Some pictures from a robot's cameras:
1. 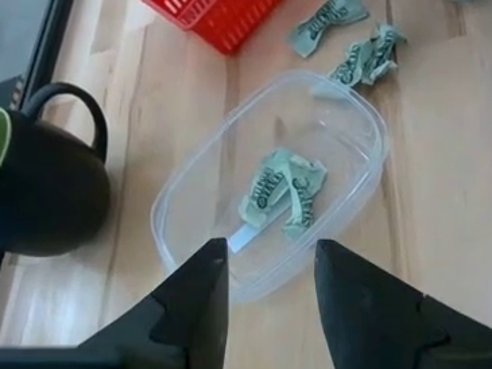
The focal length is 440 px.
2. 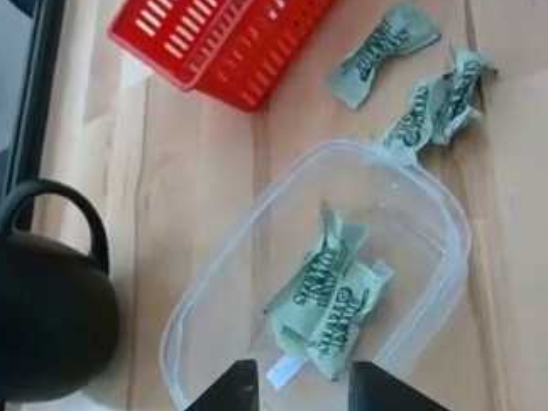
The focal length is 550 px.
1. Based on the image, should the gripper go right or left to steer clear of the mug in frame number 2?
right
